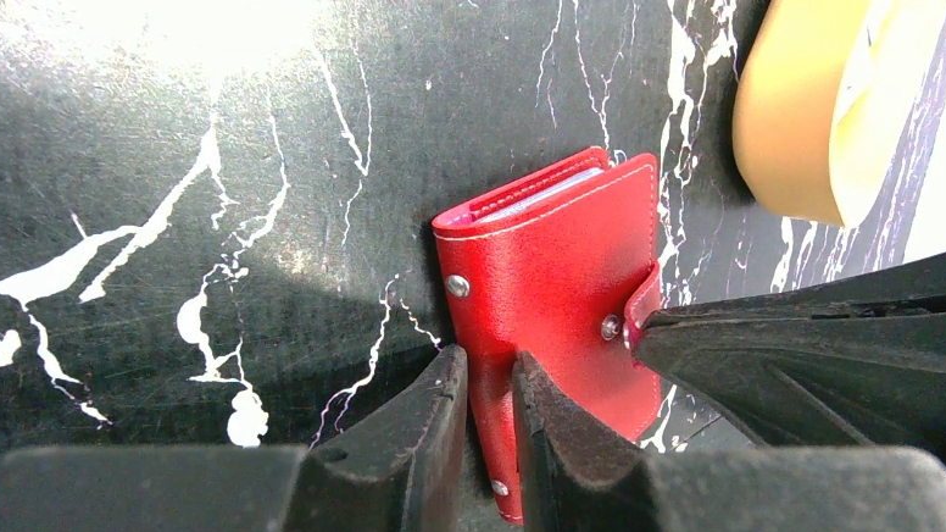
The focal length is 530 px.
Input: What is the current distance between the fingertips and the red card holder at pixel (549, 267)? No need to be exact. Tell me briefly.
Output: Distance is 3cm.
